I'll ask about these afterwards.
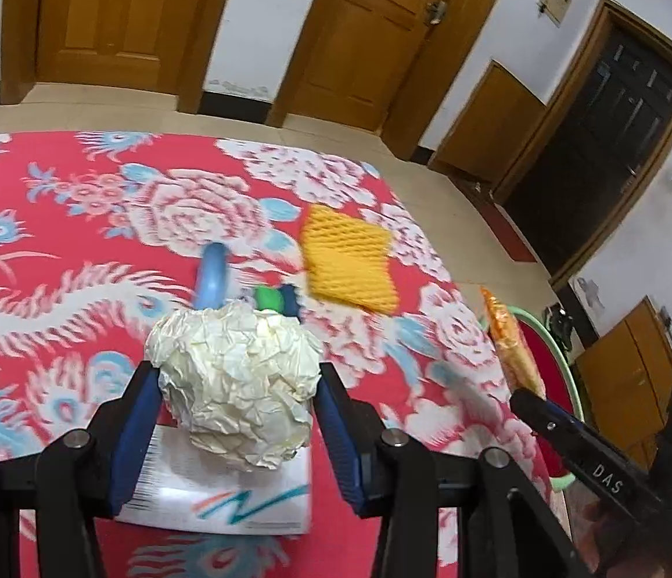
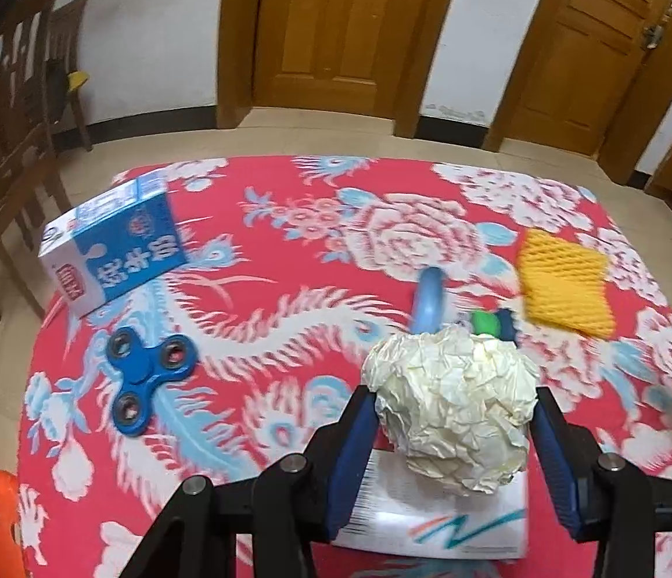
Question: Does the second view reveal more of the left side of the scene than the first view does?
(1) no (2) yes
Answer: 2

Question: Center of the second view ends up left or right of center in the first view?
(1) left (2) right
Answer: 1

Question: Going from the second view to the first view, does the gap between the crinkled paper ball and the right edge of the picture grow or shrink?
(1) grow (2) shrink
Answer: 1

